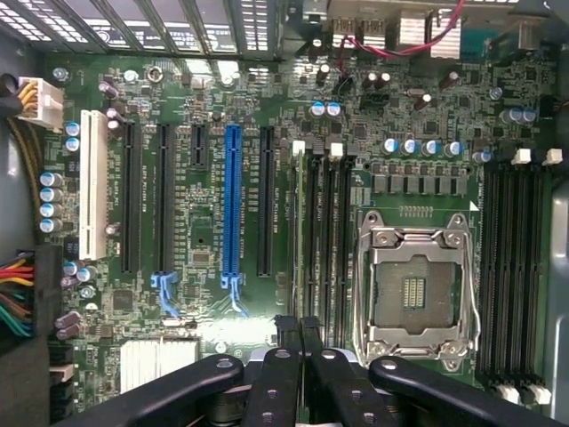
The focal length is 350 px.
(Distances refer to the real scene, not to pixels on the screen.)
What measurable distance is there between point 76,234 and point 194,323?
0.300 ft

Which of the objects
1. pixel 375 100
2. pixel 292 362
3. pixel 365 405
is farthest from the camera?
pixel 375 100

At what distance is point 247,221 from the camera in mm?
220

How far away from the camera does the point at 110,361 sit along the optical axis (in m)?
0.218

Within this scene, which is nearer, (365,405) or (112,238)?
(365,405)

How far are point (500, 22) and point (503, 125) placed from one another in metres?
0.062

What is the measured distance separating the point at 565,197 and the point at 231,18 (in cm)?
23.1

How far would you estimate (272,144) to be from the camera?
21.4cm

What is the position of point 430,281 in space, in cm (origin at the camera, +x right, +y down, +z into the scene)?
(9.4, 4.1, 22.3)

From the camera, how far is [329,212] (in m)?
0.220

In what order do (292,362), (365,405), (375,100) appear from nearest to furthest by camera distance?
(365,405)
(292,362)
(375,100)

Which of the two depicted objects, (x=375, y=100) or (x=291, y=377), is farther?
(x=375, y=100)

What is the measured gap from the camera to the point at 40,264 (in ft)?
0.638

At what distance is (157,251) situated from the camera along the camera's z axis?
0.211 metres

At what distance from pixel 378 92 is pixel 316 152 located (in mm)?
59

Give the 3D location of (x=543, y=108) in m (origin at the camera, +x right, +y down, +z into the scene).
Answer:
(0.170, -0.072, 0.226)

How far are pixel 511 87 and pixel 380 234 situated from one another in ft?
0.426

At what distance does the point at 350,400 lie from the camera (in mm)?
81

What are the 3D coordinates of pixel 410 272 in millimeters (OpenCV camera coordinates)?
(80, 35, 222)

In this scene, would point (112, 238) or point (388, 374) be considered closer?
point (388, 374)

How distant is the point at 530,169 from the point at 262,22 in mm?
182

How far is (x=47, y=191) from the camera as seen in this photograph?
0.205 meters

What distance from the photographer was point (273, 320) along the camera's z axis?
222mm
